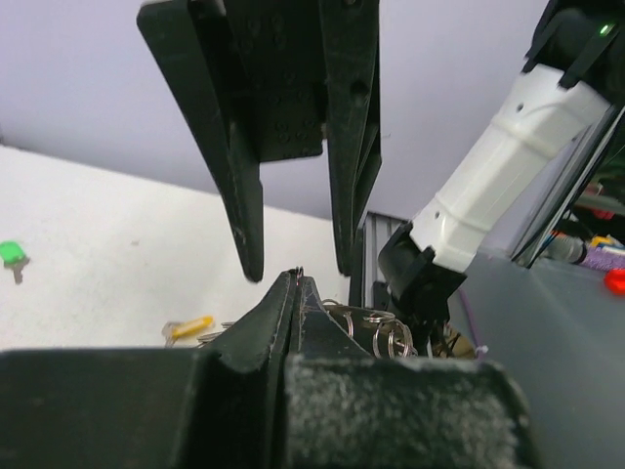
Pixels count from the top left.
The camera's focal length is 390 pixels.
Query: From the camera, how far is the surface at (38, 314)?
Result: That's 423 mm.
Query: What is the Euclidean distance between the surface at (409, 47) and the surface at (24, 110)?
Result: Around 707 mm, point to point.
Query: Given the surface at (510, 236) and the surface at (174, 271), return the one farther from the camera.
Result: That's the surface at (510, 236).
